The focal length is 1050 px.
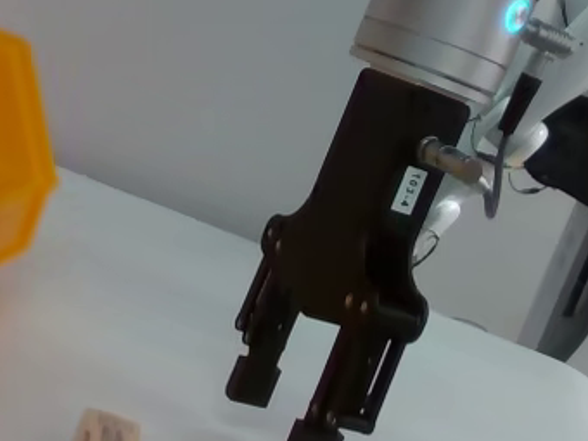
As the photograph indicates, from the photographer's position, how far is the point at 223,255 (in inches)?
27.82

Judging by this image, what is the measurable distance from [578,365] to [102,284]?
5.141ft

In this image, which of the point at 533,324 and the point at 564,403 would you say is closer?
the point at 564,403

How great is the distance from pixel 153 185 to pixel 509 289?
1.582m

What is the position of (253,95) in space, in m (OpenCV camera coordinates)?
(-0.030, -0.094, 0.792)

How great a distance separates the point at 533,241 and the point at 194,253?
65.16 inches

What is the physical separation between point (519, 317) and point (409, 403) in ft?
5.776

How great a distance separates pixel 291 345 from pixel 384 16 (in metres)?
0.244

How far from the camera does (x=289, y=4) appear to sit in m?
0.775

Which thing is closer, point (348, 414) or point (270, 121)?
point (348, 414)

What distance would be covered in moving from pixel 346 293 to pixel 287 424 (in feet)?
0.346

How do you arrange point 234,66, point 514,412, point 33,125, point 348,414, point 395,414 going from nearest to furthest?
point 348,414
point 33,125
point 395,414
point 514,412
point 234,66

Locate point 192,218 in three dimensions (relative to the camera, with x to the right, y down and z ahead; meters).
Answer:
(-0.073, -0.001, 0.765)

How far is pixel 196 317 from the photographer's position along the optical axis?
0.576 meters

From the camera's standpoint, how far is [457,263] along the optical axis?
230.4 cm

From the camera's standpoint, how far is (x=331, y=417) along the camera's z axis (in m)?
0.410

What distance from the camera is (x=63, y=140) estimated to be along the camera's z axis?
0.803 metres

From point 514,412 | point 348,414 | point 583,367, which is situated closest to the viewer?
point 348,414

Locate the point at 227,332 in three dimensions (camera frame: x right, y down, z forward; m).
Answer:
(-0.036, 0.060, 0.570)

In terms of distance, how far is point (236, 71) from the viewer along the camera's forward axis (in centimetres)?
78.8

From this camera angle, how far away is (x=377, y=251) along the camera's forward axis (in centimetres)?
40.7

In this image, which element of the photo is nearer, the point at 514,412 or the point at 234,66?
the point at 514,412

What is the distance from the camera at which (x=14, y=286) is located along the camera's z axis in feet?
1.719
